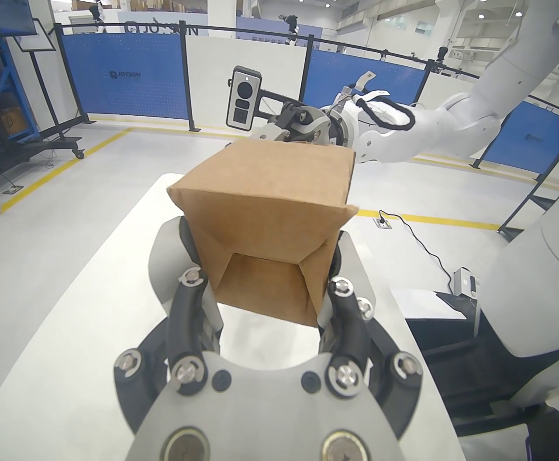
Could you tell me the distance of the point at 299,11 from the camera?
3886 millimetres

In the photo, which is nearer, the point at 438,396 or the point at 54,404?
the point at 54,404

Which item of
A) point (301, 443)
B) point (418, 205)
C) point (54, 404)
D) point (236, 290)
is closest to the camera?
point (301, 443)

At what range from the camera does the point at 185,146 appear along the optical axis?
2.414 m

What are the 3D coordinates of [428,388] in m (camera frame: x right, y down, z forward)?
(0.244, 0.232, 0.293)

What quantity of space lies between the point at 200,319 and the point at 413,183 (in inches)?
114.17

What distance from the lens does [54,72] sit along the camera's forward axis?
2179 mm

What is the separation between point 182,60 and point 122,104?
3.433 ft

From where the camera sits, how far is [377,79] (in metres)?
2.432

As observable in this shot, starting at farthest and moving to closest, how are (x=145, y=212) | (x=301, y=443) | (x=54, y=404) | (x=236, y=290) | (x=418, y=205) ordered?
(x=418, y=205) > (x=145, y=212) > (x=54, y=404) > (x=236, y=290) > (x=301, y=443)

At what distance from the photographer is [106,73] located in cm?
240.3

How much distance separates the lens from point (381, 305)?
0.398m

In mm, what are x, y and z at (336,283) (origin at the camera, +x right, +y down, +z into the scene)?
(30, 21, 90)

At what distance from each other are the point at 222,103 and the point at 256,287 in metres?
3.106

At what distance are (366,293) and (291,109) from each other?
0.177 meters

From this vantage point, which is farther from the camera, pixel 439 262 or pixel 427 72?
pixel 427 72

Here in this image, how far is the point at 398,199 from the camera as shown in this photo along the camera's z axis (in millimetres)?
2020

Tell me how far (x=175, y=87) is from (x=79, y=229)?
2201mm

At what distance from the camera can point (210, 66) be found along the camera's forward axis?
2370 mm

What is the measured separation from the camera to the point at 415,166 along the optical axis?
2758 millimetres

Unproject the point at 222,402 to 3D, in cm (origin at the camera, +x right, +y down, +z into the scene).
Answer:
(-1.2, 4.5, 5.3)

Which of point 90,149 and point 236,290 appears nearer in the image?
point 236,290

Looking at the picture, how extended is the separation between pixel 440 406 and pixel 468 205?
2667mm
